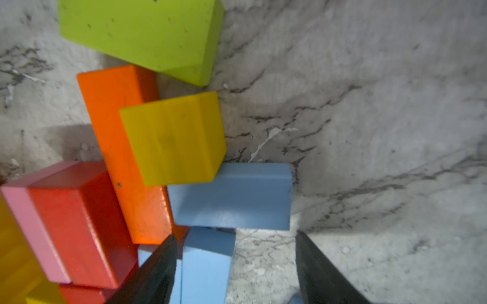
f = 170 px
[INFO] jaw tip to the yellow cube seen at (x=174, y=139) distance: 6.8 cm
[INFO] tool tip to the blue brick seen at (x=208, y=263): 2.1 cm
